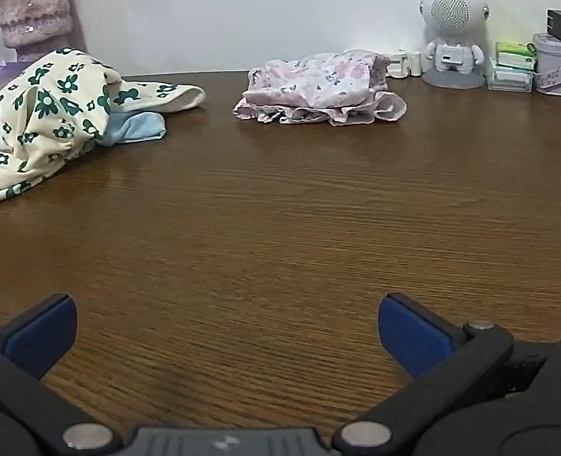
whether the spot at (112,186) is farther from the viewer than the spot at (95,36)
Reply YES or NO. NO
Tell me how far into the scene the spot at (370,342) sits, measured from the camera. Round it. about 0.22 metres
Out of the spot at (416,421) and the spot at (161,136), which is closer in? the spot at (416,421)
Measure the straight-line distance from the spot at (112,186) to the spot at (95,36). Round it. about 0.53 metres
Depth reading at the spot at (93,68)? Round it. about 0.47 metres
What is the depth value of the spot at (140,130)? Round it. about 0.47 metres
